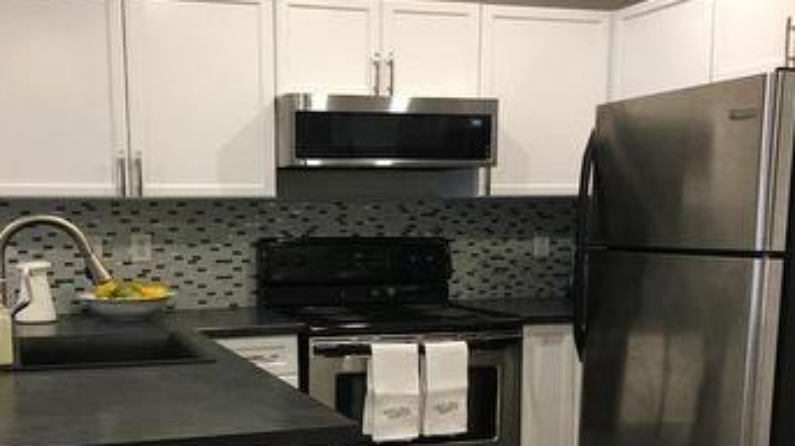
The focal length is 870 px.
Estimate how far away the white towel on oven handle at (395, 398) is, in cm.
316.4
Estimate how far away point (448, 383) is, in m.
3.217
